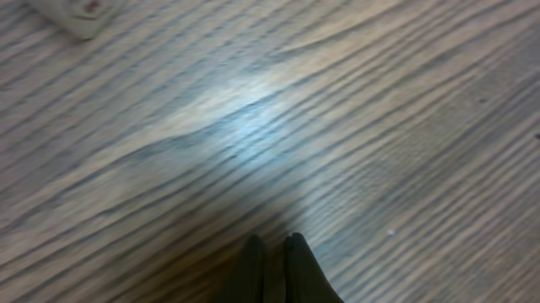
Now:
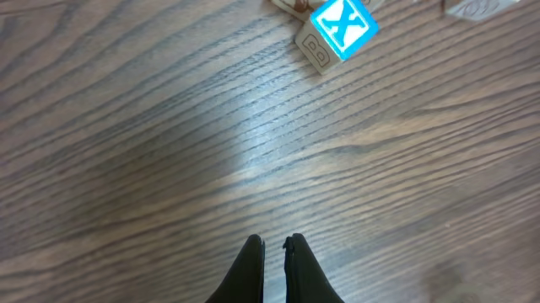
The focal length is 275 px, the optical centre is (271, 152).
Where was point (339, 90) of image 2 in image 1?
[124, 58]
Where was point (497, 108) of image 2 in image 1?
[411, 23]
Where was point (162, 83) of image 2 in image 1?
out of view
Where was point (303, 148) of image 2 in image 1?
[75, 166]
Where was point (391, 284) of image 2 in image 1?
out of view
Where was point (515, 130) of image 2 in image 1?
[454, 48]
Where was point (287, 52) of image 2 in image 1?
[18, 19]
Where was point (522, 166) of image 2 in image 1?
[487, 98]
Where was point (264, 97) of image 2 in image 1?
out of view
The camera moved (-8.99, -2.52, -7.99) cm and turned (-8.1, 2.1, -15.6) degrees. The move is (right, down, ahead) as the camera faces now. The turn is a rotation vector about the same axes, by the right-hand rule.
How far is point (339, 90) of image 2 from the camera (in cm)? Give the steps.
In image 1: (124, 58)
Lens distortion: small
Without the rotation = (124, 58) rotated by (8.1, -2.1, 15.6) degrees = (139, -32)
Shift in x = 139 - 339 = -200 px
Pixels from centre = 139 - 271 = -132 px
Depth = (focal length · move right - pixels from centre · move ahead) / shift = (275 · (-8.99) - (-132) · (-7.99)) / (-200) = (-2472.25 - 1054.68) / (-200) = -3526.93 / (-200) = 17.6 cm
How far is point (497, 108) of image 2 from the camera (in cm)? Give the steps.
In image 1: (411, 23)
Lens distortion: small
Without the rotation = (411, 23) rotated by (8.1, -2.1, 15.6) degrees = (444, 21)
Shift in y = 21 - 108 = -87 px
Pixels from centre = 21 - 152 = -131 px
Depth = (focal length · move down - pixels from centre · move ahead) / shift = (275 · (-2.52) - (-131) · (-7.99)) / (-87) = (-693 - 1046.69) / (-87) = -1739.69 / (-87) = 20.0 cm
